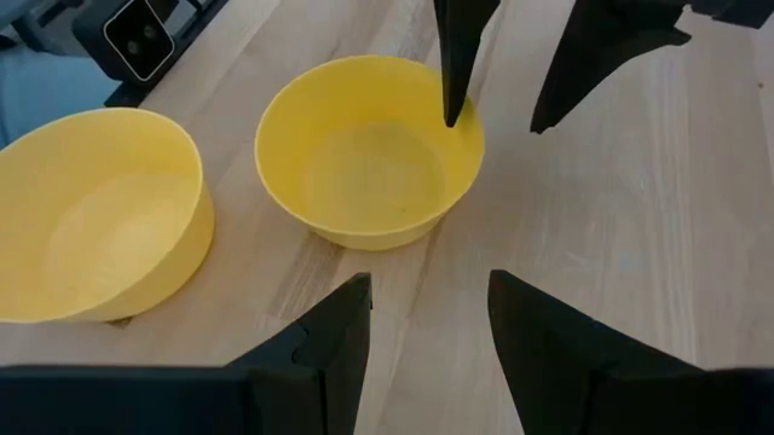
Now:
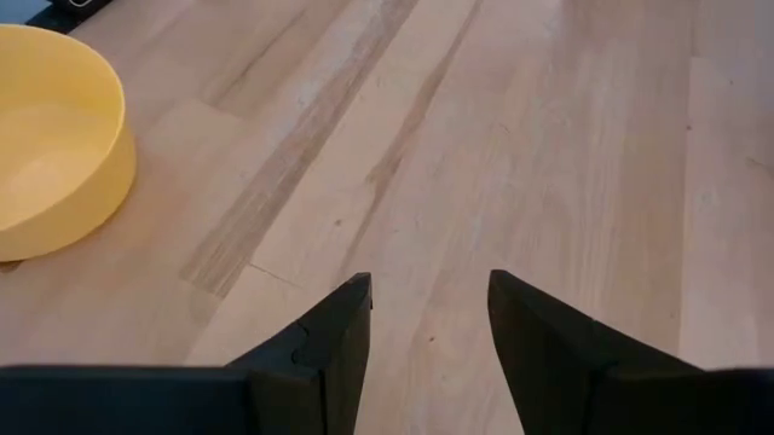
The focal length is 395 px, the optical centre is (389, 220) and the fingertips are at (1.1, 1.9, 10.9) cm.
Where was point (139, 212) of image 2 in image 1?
[223, 258]
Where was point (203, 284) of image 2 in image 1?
[292, 316]
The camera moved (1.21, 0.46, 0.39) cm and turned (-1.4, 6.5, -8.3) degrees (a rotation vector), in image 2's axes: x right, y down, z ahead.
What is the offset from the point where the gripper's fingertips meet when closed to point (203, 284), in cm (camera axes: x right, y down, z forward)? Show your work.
Same point in image 1: (292, 316)
Lens distortion: small
With the camera's turn undone = (292, 316) rotated by (1.4, -6.5, 8.3) degrees = (231, 290)
Disparity in x = 231 - 203 = 28 px
Pixels from centre = 231 - 389 = -158 px
Depth = (focal length · move right - pixels from centre · move ahead) / disparity = (395 · 1.21 - (-158) · 0.39) / 28 = (477.95 - (-61.62)) / 28 = 539.57 / 28 = 19.3 cm
Right of the camera = (x - centre x) · depth / focal length = (203 - 389) · 19.3 / 395 = -9.1 cm
Down from the camera = (y - centre y) · depth / focal length = (284 - 220) · 19.3 / 395 = 3.1 cm
Offset = (right, down, depth) - fingertips = (-9.1, 3.1, 19.3) - (1.1, 1.9, 10.9) = (-10.2, 1.2, 8.4) cm
Is that point where the fingertips would close? no
